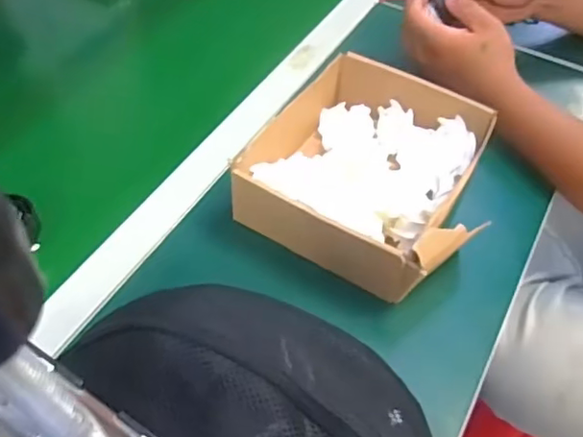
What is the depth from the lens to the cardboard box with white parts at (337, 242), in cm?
56.8
